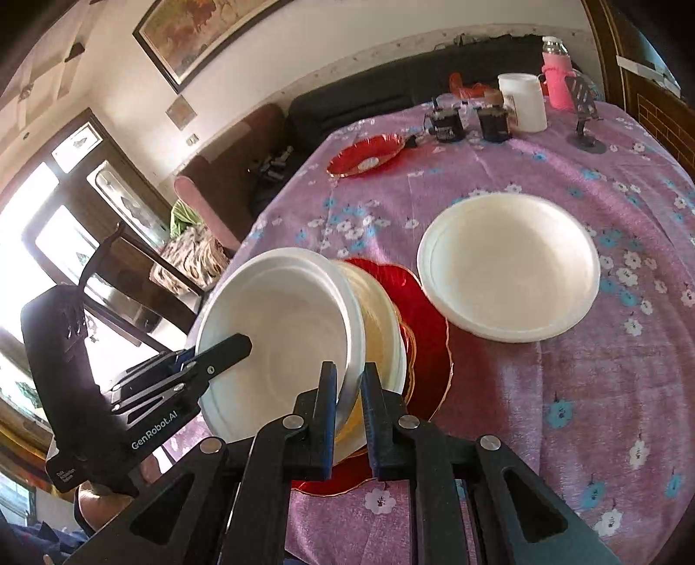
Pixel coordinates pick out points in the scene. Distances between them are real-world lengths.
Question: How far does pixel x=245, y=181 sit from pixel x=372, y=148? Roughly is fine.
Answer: approximately 114 centimeters

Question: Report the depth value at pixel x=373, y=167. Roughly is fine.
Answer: approximately 43 centimeters

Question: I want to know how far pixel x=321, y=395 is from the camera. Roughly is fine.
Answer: approximately 10 centimeters

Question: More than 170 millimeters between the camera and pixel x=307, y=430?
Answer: no

